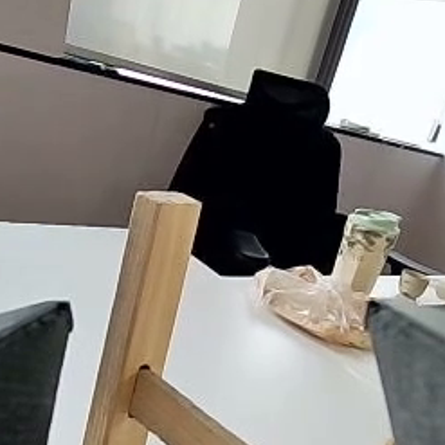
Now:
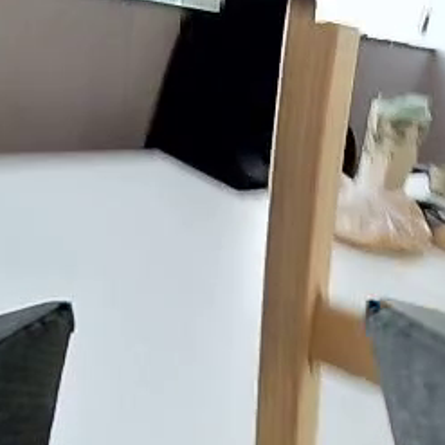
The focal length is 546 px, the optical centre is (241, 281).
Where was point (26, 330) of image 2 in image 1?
on the gripper
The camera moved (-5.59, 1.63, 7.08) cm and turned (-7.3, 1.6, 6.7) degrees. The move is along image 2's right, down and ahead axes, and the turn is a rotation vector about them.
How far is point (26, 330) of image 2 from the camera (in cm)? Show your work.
Same point in image 1: it moves with the camera, so can't triangulate
Depth: about 8.0 cm
